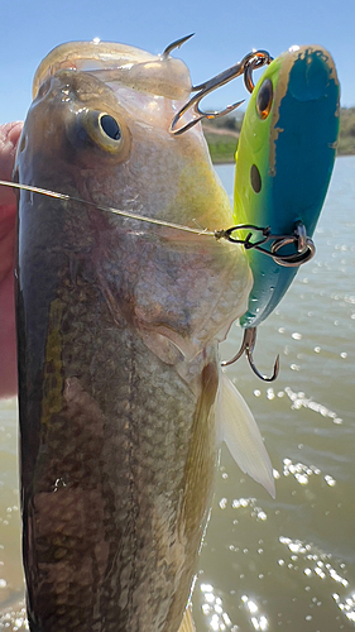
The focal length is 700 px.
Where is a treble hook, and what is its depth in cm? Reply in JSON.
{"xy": [216, 84], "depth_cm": 16.9}
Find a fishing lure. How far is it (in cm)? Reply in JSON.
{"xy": [277, 170], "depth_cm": 15.8}
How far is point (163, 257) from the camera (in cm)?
17.2
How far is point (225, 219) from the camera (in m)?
0.176
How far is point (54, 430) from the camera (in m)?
0.173
